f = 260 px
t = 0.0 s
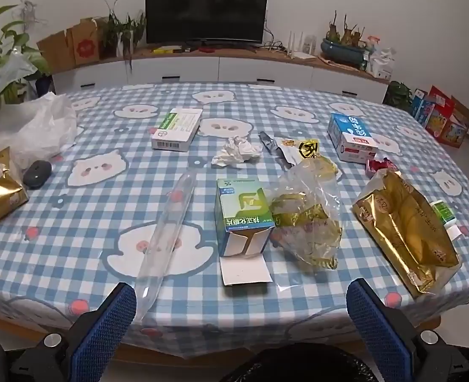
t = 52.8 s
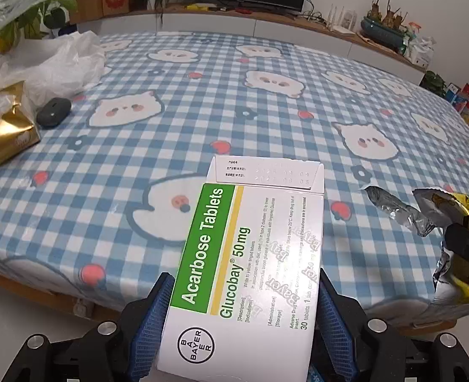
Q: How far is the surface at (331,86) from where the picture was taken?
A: Around 0.435 m.
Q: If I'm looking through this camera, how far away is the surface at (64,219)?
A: I'd estimate 0.208 m.
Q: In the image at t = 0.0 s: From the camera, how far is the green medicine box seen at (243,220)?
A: I'd estimate 0.254 m.
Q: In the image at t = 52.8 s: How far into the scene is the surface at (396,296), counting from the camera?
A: Somewhere near 0.191 m.
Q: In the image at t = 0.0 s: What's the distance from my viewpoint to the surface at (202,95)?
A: It's roughly 0.596 m from the lens.
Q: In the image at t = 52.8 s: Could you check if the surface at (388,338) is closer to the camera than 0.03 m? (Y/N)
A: N.
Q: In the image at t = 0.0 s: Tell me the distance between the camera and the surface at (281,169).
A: Roughly 0.398 m.
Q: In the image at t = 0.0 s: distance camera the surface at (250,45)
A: 1.535 m.
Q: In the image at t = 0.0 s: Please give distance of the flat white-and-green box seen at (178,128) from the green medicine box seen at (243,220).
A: Approximately 0.241 m.
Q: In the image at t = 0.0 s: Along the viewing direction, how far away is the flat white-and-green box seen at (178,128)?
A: It's roughly 0.425 m from the lens.
